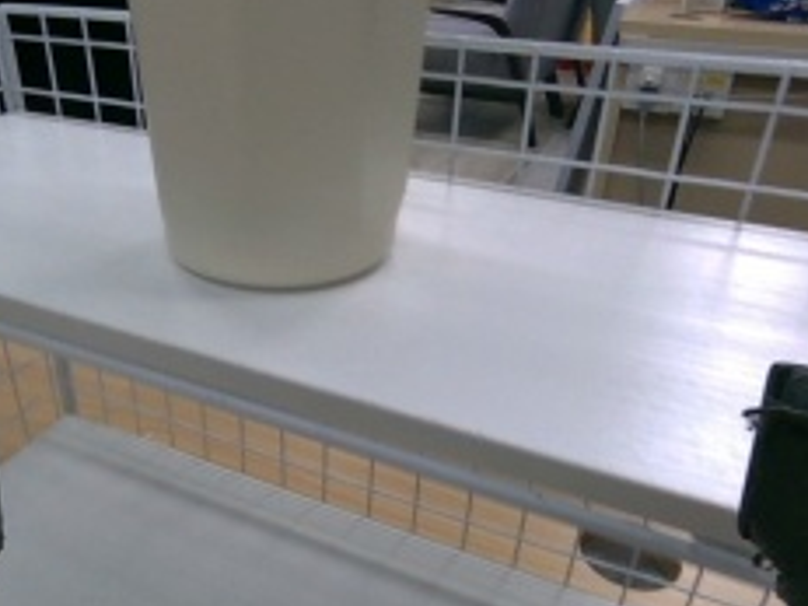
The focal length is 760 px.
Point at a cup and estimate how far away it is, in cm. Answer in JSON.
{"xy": [278, 99], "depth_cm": 19.1}
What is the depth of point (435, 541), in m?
0.39
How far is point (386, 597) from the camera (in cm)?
34.3
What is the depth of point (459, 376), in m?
0.19
